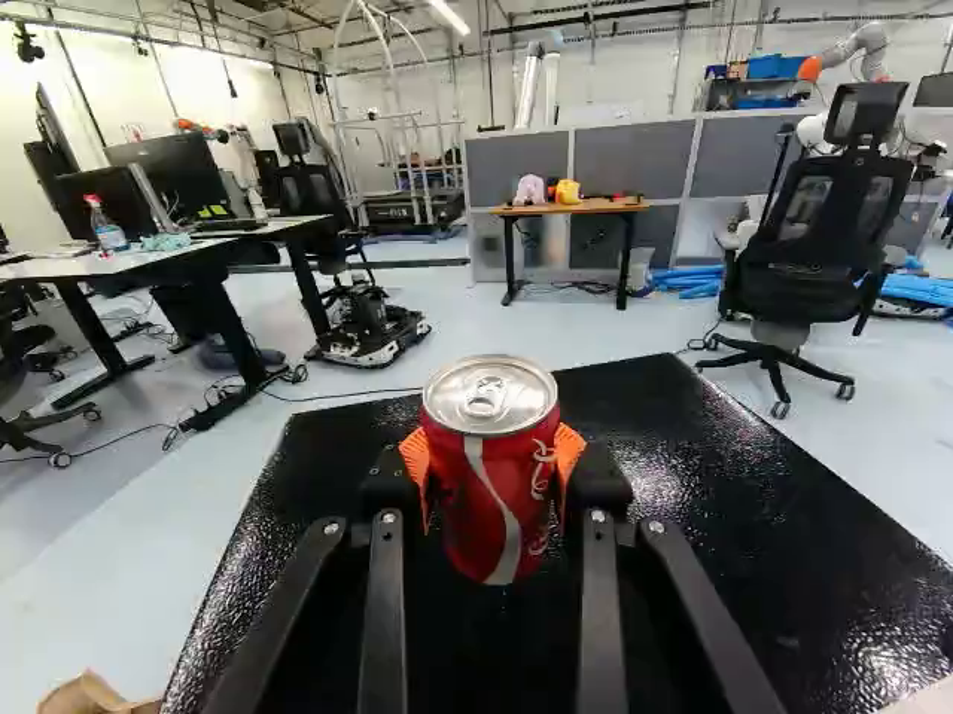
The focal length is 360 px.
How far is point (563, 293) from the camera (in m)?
2.978
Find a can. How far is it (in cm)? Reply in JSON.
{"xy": [492, 408], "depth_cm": 14.5}
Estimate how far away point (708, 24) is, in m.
5.476
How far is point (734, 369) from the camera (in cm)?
186.7
